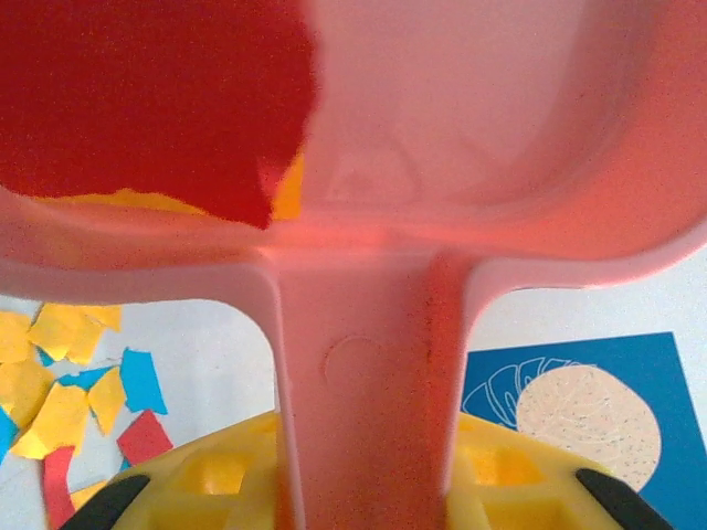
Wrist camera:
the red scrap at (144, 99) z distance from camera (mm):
75
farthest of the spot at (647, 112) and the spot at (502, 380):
spot at (502, 380)
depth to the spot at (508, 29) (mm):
81
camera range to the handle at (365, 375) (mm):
62
